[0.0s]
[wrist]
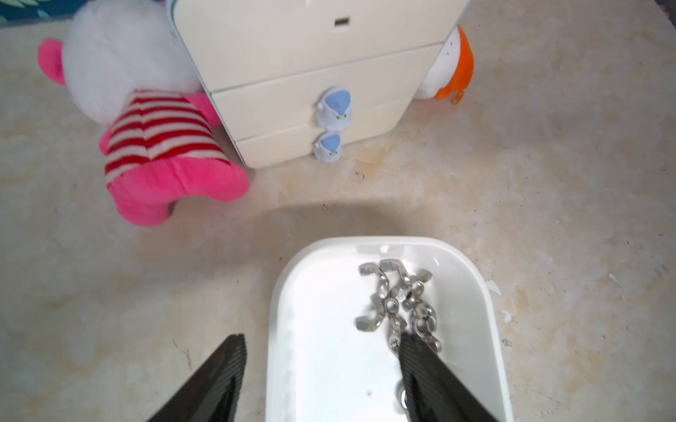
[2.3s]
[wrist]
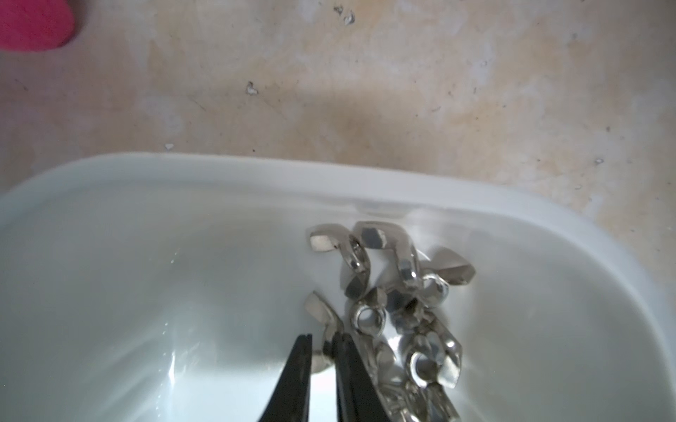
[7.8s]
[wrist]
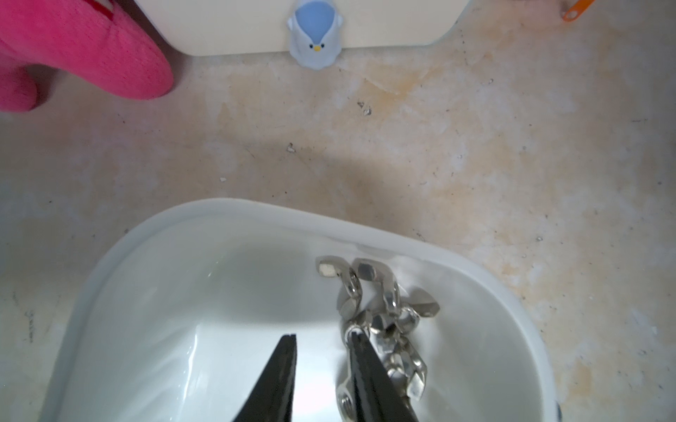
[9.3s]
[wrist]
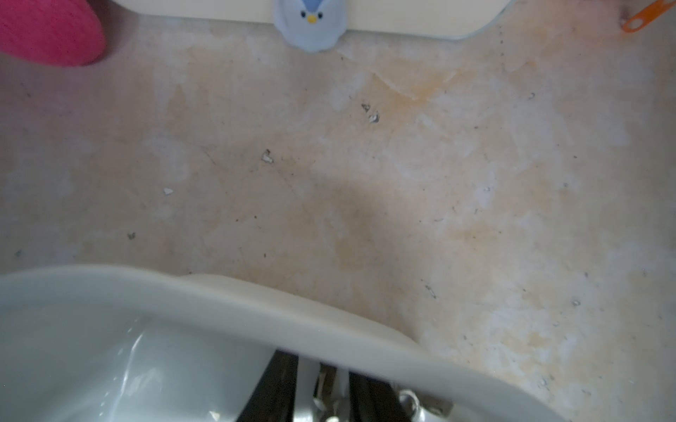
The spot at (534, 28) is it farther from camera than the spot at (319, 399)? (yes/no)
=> yes
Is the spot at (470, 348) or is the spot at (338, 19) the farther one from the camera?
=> spot at (470, 348)
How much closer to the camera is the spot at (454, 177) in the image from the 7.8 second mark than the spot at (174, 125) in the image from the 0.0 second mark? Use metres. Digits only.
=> 0.030
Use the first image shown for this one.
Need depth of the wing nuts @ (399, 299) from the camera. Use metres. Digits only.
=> 0.232
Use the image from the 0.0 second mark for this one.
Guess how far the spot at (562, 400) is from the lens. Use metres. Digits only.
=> 0.222
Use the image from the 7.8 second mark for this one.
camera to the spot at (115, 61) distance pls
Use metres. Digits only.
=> 0.115
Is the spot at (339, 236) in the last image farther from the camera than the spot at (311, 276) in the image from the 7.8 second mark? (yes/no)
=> no
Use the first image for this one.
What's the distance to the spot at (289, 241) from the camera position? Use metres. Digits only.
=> 0.237
